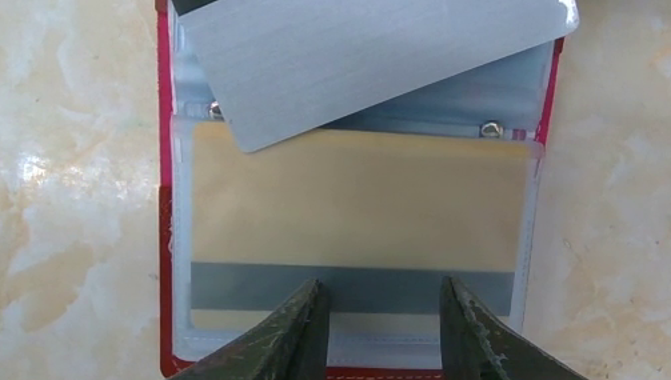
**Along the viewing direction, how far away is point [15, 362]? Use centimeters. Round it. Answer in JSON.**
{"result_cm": 17}

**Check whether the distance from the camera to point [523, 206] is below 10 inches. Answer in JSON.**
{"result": true}

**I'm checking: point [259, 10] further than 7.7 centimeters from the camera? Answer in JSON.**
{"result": true}

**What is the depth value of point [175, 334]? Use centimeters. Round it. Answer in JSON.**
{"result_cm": 16}

